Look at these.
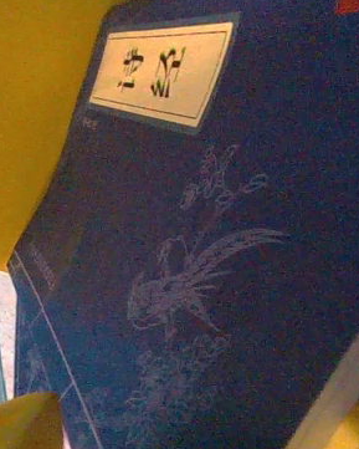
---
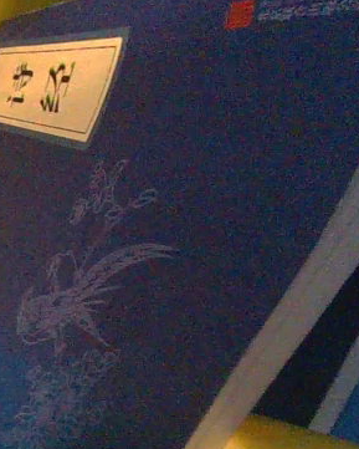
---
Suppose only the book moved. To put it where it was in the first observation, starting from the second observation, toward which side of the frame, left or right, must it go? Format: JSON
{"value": "right"}
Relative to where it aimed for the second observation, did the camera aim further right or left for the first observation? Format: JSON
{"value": "left"}
